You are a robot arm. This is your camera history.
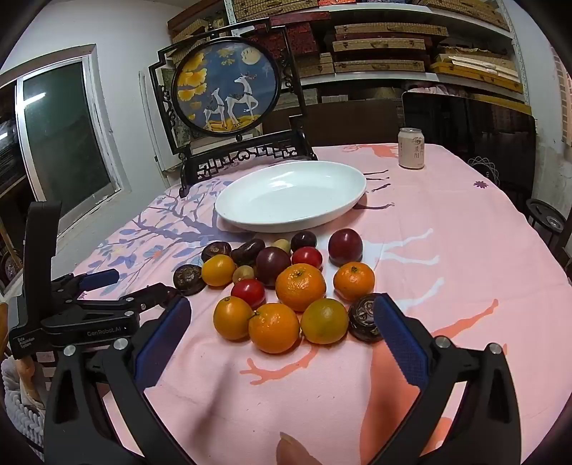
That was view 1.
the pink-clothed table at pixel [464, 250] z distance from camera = 19.5 centimeters
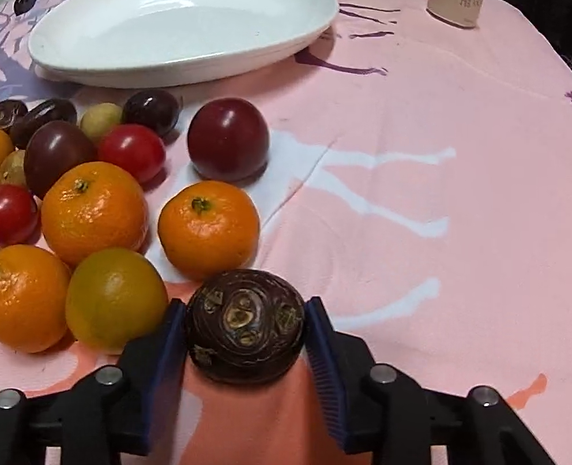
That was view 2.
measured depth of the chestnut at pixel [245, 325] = 10.5 centimeters
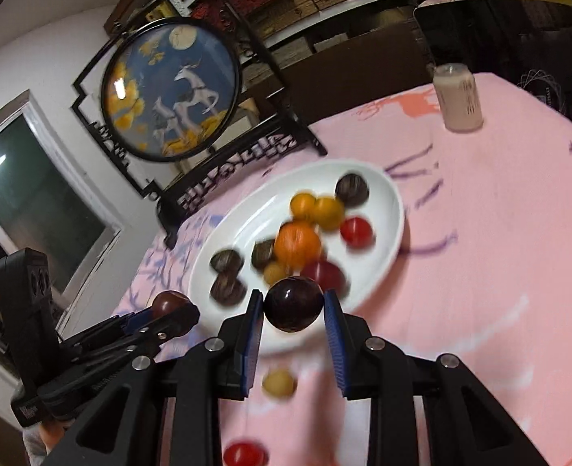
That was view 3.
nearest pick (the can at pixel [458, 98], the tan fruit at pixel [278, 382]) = the tan fruit
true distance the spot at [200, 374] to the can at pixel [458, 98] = 37.3 centimeters
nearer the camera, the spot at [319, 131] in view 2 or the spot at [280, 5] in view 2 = the spot at [319, 131] in view 2
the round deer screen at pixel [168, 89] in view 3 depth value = 39.3 centimeters
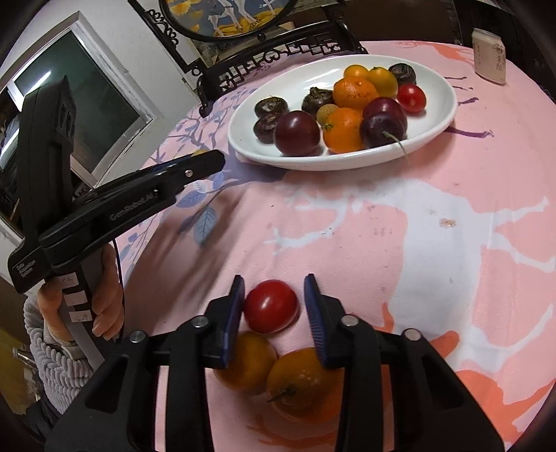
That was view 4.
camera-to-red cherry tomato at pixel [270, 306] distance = 10.9 centimeters
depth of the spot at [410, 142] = 10.7 centimeters
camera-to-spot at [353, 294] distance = 11.3 centimeters
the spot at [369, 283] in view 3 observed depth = 16.9 centimeters
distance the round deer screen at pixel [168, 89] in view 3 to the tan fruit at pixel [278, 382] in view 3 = 50.4 centimeters
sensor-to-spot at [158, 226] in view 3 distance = 136.7 centimeters
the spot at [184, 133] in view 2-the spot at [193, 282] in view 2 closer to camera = the spot at [193, 282] in view 2
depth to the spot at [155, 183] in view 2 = 16.2 centimeters
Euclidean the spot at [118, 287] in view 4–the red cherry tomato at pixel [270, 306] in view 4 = 12.1 centimeters
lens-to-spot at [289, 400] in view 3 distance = 16.5 centimeters
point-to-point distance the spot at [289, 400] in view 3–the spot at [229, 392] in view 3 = 13.0 centimeters
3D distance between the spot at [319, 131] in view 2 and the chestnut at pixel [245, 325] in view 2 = 12.1 centimeters
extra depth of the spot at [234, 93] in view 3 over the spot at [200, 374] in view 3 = 35.9 centimeters
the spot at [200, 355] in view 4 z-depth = 6.3 centimeters
